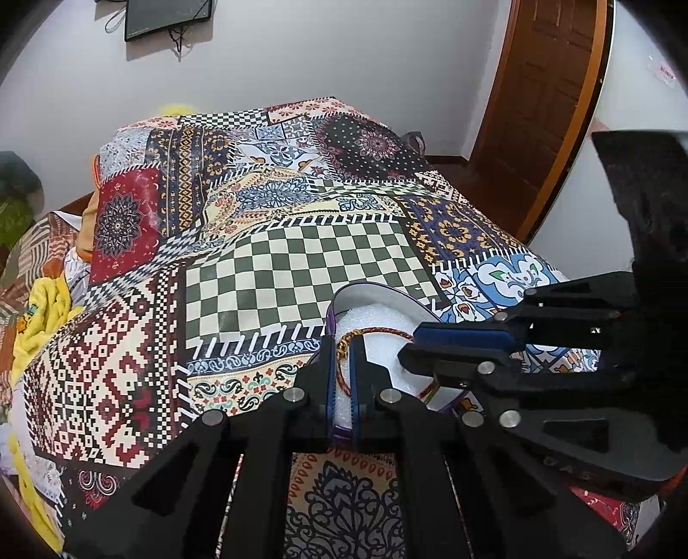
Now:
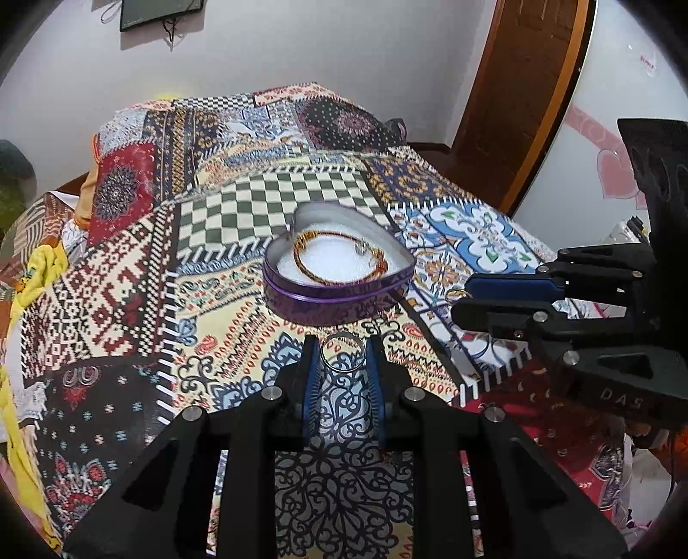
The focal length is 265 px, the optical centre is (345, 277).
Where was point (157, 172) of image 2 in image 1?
[162, 202]
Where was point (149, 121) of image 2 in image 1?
[152, 143]
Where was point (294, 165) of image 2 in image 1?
[321, 213]
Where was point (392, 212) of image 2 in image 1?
[438, 275]
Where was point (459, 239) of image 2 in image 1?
hidden
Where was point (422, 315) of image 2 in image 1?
hidden
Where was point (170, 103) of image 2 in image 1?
[177, 120]
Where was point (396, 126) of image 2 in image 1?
[414, 140]
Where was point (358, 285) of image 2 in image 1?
hidden
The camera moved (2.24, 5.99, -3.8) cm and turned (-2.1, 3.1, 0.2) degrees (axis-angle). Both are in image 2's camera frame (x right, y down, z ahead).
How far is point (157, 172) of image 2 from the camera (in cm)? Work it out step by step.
Match in image 1: (162, 202)
Lens distortion: too large to triangulate
Depth ≈ 38.4 cm
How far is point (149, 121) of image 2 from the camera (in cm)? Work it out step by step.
Match in image 1: (152, 143)
Lens distortion: too large to triangulate
Depth ≈ 37.4 cm
